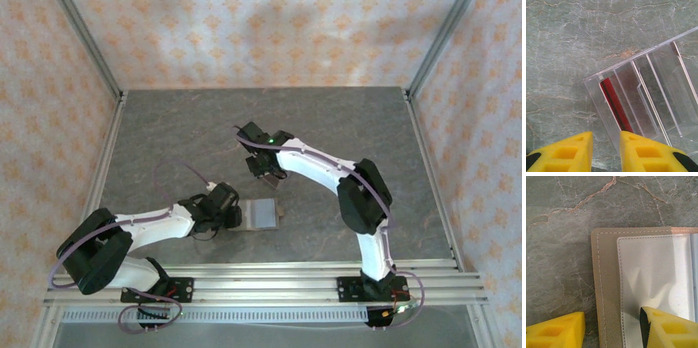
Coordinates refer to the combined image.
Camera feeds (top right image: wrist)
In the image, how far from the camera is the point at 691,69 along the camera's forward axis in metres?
0.184

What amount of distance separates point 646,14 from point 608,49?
6.4cm

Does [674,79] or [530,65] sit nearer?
[530,65]

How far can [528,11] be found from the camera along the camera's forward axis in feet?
0.509

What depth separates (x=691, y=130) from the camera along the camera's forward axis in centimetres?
18.7

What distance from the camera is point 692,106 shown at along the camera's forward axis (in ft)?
0.610

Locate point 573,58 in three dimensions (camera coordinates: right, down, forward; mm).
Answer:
(-46, -33, 164)

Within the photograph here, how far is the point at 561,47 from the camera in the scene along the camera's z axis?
0.162 meters

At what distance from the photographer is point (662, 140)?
0.599ft

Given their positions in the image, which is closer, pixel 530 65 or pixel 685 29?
pixel 530 65

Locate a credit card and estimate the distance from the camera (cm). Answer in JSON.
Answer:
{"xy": [613, 102], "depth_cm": 17.2}

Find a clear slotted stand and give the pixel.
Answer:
[662,89]

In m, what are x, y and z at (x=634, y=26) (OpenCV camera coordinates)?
(0.027, -0.073, 0.172)

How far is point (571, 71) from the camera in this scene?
16.5 cm

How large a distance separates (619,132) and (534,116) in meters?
0.104

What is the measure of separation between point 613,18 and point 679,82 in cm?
11.5

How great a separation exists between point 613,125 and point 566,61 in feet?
0.315

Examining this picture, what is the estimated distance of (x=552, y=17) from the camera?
0.159 metres
